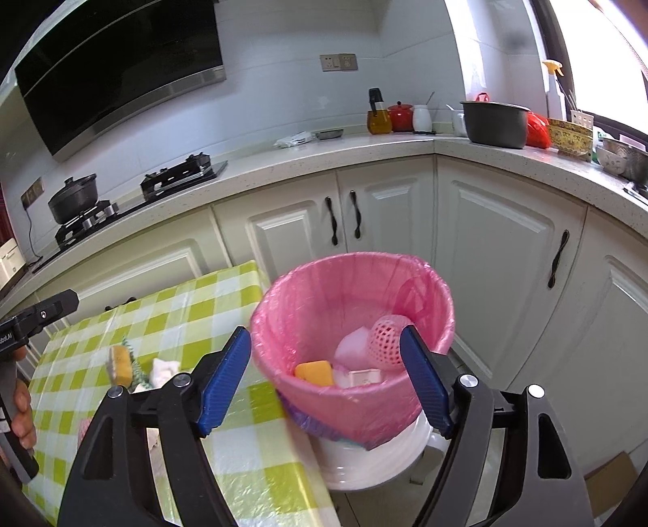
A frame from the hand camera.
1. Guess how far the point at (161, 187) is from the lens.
I'd estimate 61.9 centimeters.
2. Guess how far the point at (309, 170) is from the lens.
I'd estimate 50.9 centimeters.
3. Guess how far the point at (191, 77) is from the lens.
I'd estimate 65.0 centimeters.
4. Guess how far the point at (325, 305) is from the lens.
I'd estimate 41.7 centimeters.
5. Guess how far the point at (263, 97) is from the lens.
I'd estimate 86.8 centimeters.
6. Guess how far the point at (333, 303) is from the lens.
I'd estimate 42.2 centimeters.
